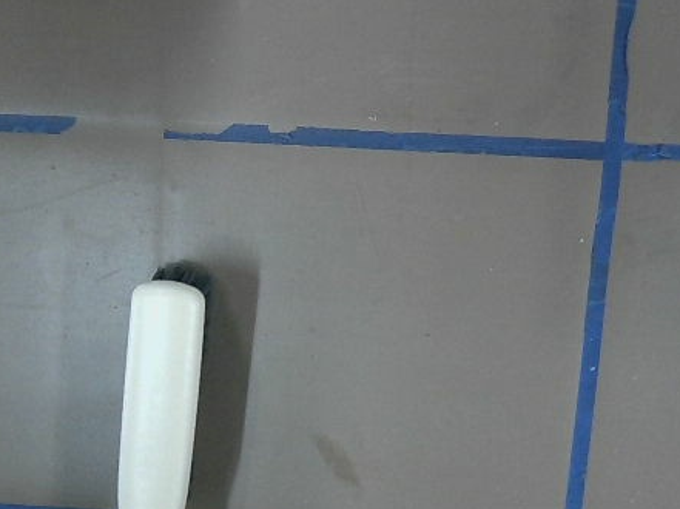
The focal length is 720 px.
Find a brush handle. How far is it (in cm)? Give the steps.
Position in the image: (168, 309)
Edges: (122, 428), (193, 434)
Span in pixels = sqrt((193 - 122)^2 + (434 - 428)^2) = 71 px
Physical span: about 3.6 cm
Depth = focal length * physical span / span in pixels = 720 * 3.6 / 71 = 36.5 cm
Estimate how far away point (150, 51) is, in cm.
40.2
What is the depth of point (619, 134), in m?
0.392
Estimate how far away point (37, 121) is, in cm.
41.1
